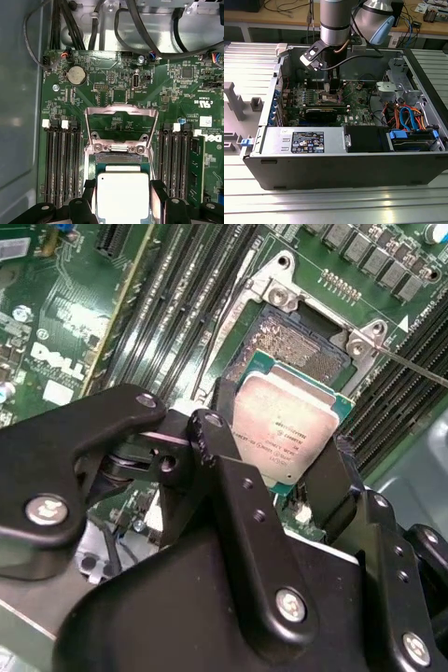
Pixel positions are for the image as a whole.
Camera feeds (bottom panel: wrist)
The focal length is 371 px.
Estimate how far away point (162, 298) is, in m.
0.168
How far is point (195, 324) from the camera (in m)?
0.176
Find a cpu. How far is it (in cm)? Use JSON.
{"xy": [282, 424], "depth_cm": 14.5}
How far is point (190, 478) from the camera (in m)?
0.109
